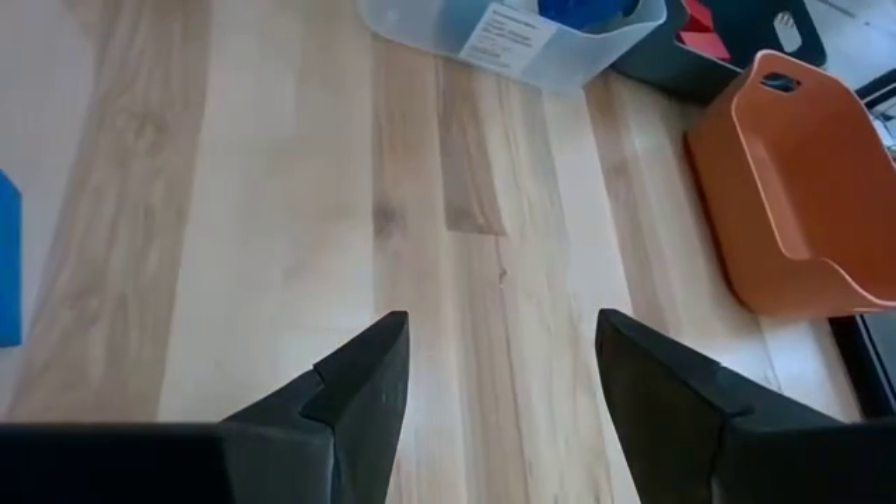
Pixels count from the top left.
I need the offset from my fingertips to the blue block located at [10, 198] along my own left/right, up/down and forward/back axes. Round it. 18 centimeters to the left; 2 centimeters up; 8 centimeters forward.
